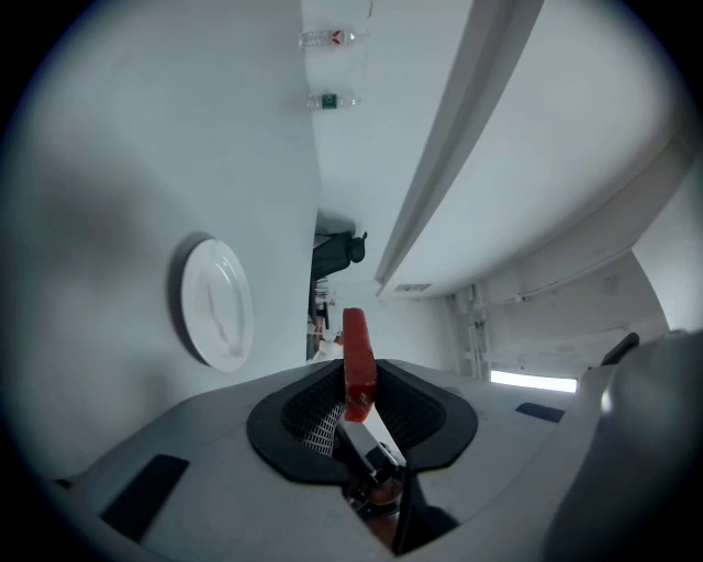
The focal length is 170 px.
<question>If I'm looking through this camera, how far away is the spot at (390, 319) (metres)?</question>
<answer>2.98 m</answer>
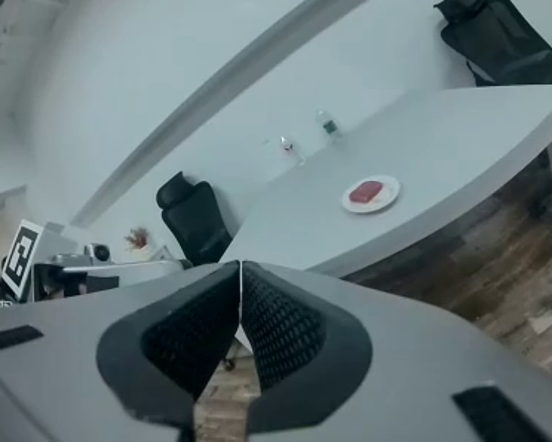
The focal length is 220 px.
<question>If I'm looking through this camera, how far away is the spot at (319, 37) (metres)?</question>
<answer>0.97 m</answer>
